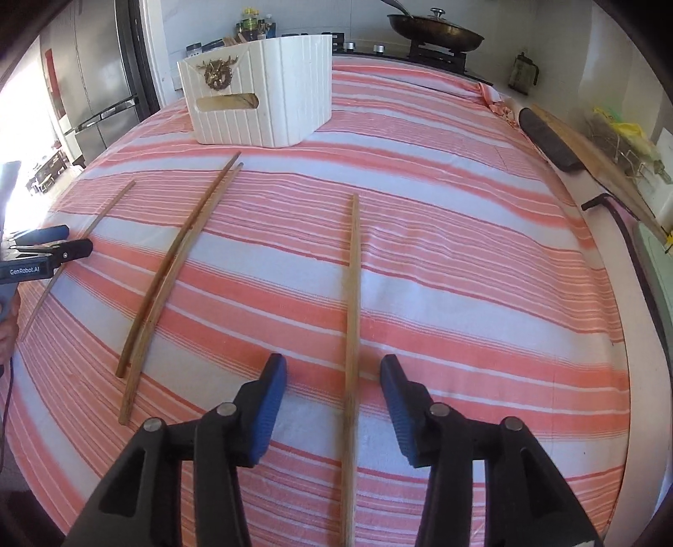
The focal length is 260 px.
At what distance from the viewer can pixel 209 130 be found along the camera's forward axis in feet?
0.79

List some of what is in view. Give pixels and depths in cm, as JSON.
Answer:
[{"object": "striped cloth", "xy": [463, 236], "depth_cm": 17.3}, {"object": "holder", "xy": [269, 97], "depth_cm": 19.0}, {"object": "chopstick", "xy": [353, 295], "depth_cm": 14.6}]

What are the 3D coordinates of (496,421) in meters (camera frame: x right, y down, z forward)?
(0.087, 0.069, 0.104)

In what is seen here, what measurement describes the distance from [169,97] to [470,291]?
3.338 feet

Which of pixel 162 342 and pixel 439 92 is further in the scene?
pixel 439 92

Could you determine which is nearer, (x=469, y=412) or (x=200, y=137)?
(x=469, y=412)

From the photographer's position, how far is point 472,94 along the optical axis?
39.7 cm

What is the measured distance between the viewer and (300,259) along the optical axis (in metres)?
0.16

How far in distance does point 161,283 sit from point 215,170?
0.453 feet

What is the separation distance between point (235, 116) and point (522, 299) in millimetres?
313

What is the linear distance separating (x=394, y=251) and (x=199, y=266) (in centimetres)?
12.9

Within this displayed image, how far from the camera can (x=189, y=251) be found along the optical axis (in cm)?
16.2

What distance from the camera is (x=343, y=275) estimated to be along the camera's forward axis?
0.15m

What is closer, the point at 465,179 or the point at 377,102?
the point at 465,179

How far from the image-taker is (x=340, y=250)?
16.4cm

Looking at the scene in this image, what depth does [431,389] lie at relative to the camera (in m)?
0.12

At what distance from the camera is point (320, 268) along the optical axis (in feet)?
0.51

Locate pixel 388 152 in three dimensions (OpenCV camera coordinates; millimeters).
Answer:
(58, -142, 234)
